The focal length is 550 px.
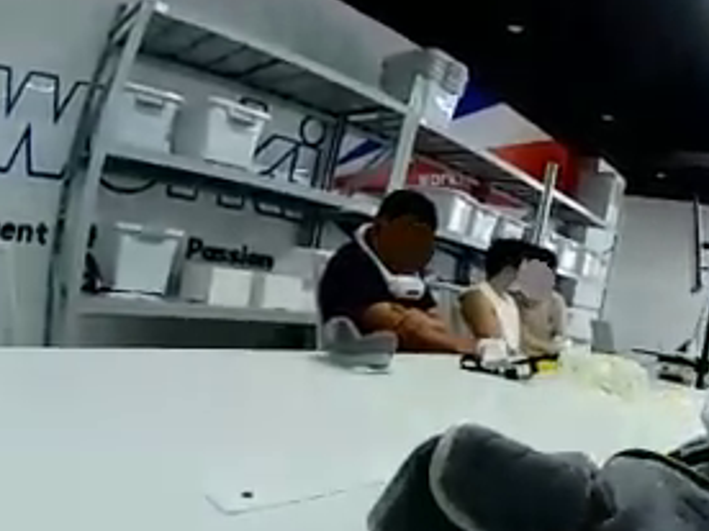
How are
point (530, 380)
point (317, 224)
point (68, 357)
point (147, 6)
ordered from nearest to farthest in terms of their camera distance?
point (68, 357) → point (530, 380) → point (147, 6) → point (317, 224)

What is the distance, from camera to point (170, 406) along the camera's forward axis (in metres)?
0.631

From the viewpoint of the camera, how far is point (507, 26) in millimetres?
3373

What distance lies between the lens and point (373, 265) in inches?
70.61

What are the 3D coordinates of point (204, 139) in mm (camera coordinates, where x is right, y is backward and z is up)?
(-603, -2035, 498)

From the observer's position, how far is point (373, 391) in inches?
35.17

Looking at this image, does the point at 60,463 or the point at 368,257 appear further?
the point at 368,257

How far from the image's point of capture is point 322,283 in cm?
182.4

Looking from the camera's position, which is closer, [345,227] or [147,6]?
[147,6]

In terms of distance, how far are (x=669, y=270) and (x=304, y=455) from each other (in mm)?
6122

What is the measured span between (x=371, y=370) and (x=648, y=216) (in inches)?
231.21

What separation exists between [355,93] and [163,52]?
38.94 inches

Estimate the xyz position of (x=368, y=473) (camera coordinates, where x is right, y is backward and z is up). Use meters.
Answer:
(0.008, -0.507, -0.202)

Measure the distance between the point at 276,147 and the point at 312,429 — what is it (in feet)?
8.429

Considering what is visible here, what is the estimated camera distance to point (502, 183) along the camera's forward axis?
4.001 meters

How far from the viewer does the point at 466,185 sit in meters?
4.142

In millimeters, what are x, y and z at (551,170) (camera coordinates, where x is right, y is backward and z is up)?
(1439, -3895, 757)

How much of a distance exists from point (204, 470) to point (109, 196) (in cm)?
227.8

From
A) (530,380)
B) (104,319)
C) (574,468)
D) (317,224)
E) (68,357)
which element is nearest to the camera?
(574,468)

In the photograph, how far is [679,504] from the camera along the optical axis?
0.309 meters

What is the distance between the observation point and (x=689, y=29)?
2.722 metres

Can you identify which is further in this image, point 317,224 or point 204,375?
point 317,224

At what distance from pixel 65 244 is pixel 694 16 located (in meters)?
3.543
